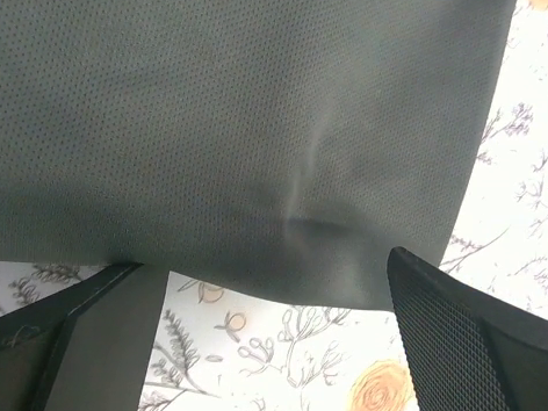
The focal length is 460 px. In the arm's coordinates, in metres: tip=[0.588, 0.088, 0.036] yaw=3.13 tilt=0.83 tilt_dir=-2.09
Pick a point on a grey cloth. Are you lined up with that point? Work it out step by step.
Grey cloth: at (242, 103)
Spot straight below the gripper: (271, 254)
Gap right in the image ≈ -0.014 m
Gap up in the image ≈ 0.048 m
Image right, in the arm's axes = (cos(yaw), sin(yaw)) = (cos(3.13), sin(3.13)) = (-1.000, 0.012)
Image up, in the arm's axes = (-sin(yaw), cos(yaw)) = (-0.012, -1.000)
Move = gap right × image right + gap up × image up = -0.014 × (-1.000, 0.012) + 0.048 × (-0.012, -1.000) = (0.013, -0.048) m
New position = tip + move = (0.588, 0.088) + (0.013, -0.048) = (0.601, 0.040) m
Length of the move = √(0.013² + (-0.048)²) = 0.050 m
Lined up (within 0.02 m)? 0.050 ≥ 0.02, so no
